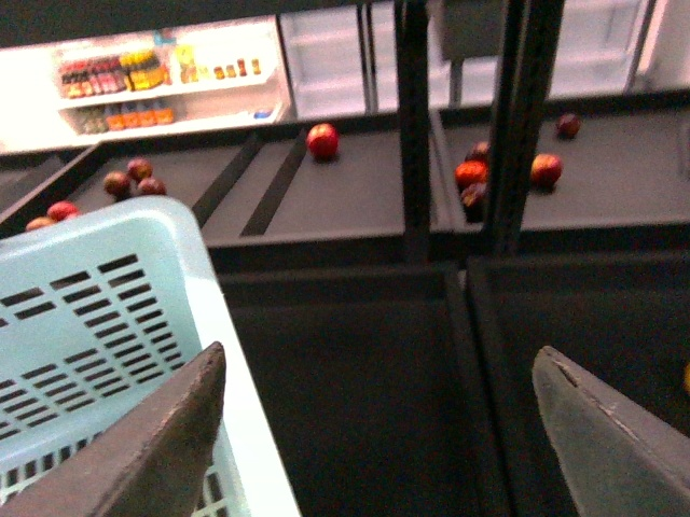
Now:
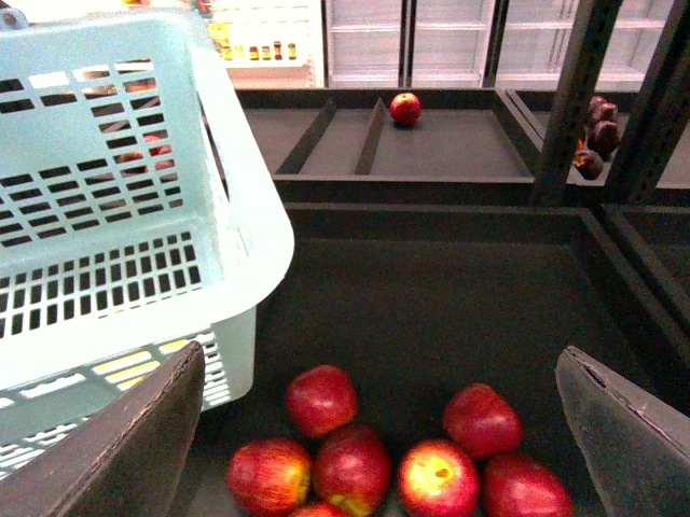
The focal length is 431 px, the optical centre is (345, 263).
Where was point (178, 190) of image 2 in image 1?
[178, 354]
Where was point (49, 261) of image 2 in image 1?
[44, 447]
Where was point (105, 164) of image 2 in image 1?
[95, 352]
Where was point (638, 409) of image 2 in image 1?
on the gripper
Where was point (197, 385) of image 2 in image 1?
on the gripper
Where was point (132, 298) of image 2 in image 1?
hidden
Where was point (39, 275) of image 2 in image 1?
[34, 465]
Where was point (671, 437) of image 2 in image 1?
on the gripper
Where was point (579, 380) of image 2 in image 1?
on the gripper
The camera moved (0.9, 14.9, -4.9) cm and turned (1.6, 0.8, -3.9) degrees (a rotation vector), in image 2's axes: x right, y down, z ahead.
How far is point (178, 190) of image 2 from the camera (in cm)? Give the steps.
In image 1: (178, 354)
Lens distortion: small
With the camera's turn undone = (178, 354) rotated by (-1.6, -0.8, 3.9) degrees = (164, 355)
Shift in y = 355 - 190 = 165 px
Pixels from centre = 355 - 263 = 92 px
Depth = (focal length * move down - pixels from centre * move ahead) / shift = (431 * 14.9 - 92 * (-4.9)) / 165 = (6421.9 - (-450.8)) / 165 = 6872.7 / 165 = 41.7 cm
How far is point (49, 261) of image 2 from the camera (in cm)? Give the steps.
In image 1: (44, 447)
Lens distortion: small
With the camera's turn undone = (44, 447) rotated by (-1.6, -0.8, 3.9) degrees = (19, 442)
Shift in y = 442 - 261 = 181 px
Pixels from centre = 442 - 263 = 179 px
Depth = (focal length * move down - pixels from centre * move ahead) / shift = (431 * 14.9 - 179 * (-4.9)) / 181 = (6421.9 - (-877.1)) / 181 = 7299 / 181 = 40.3 cm
